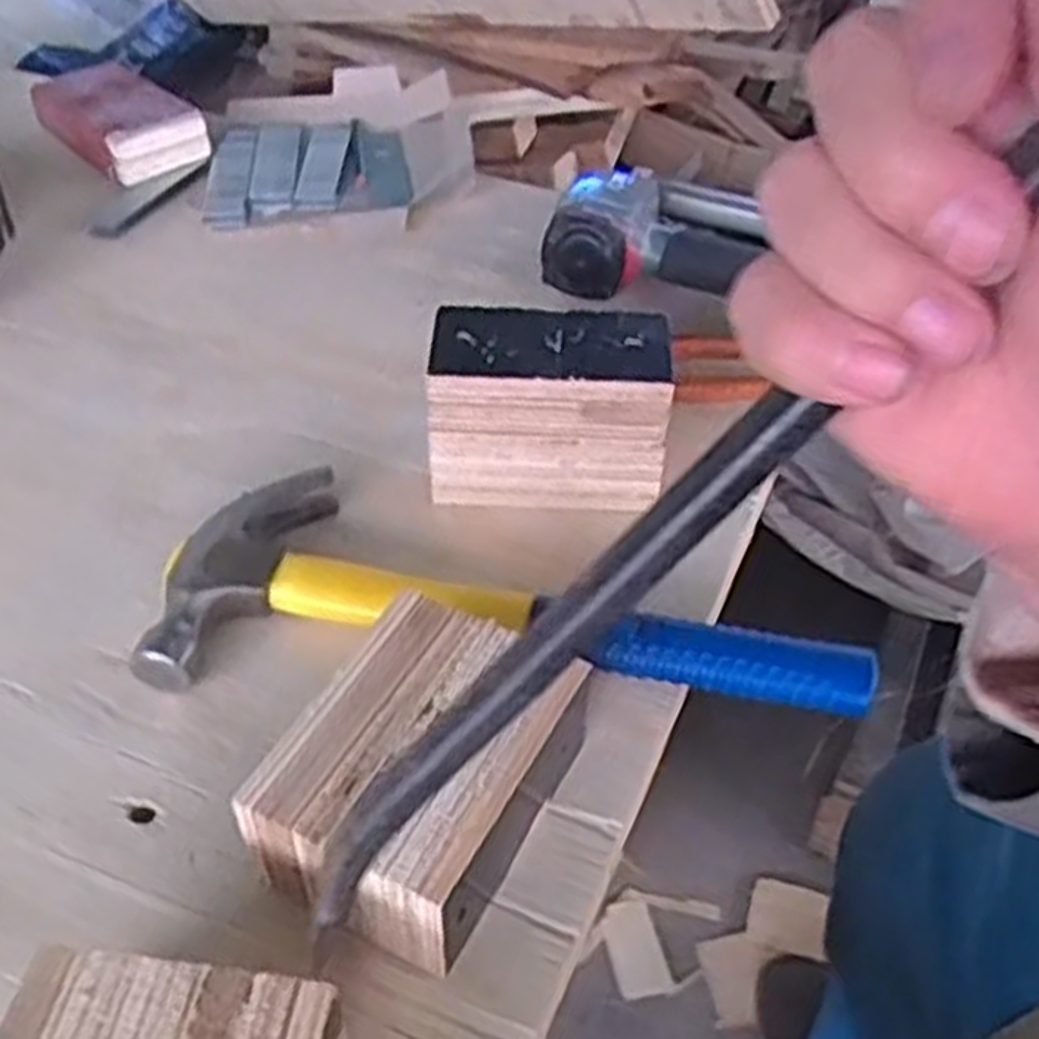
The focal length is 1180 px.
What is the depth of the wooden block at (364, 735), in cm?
47.7
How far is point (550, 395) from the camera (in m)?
0.582
